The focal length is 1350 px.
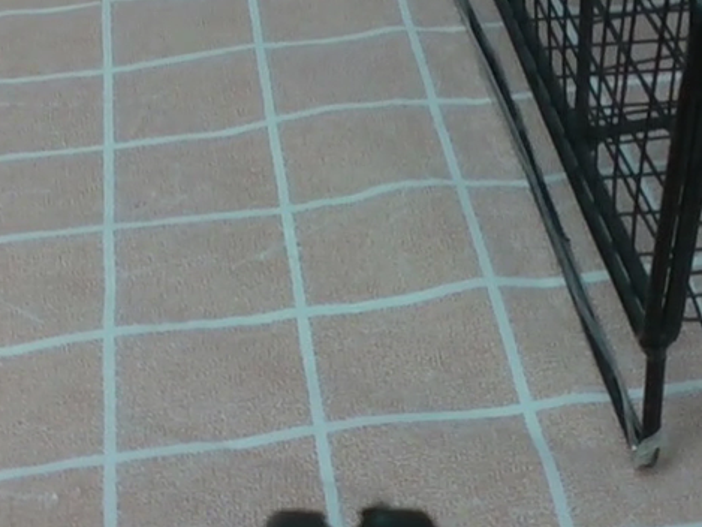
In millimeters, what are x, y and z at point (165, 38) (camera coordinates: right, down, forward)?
(-60, -73, 439)

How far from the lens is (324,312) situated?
0.344m

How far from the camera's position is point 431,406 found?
12.57 inches

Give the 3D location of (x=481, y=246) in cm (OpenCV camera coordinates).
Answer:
(3.5, -0.5, 36.0)

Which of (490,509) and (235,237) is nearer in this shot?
(490,509)

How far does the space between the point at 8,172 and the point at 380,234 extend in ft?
0.369

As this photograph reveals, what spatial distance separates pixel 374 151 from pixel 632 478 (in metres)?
0.133

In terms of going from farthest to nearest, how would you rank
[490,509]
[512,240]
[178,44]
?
[178,44]
[512,240]
[490,509]

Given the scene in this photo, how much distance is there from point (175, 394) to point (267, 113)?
0.374 feet

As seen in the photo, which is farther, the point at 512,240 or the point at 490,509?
the point at 512,240

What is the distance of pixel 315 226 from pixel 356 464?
0.084 meters

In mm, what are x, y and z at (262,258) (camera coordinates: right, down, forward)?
(-24, -1, 360)

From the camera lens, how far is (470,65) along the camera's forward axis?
422 millimetres

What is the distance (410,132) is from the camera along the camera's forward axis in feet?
1.307

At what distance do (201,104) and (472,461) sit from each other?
160mm

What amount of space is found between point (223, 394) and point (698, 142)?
0.136 meters

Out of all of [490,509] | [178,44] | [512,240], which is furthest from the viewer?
[178,44]

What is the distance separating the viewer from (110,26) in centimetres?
44.6

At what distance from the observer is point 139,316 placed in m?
0.345

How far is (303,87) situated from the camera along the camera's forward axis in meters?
0.417

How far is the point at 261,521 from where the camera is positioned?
29.6 cm

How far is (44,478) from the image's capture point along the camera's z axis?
0.308m

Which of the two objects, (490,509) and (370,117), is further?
(370,117)
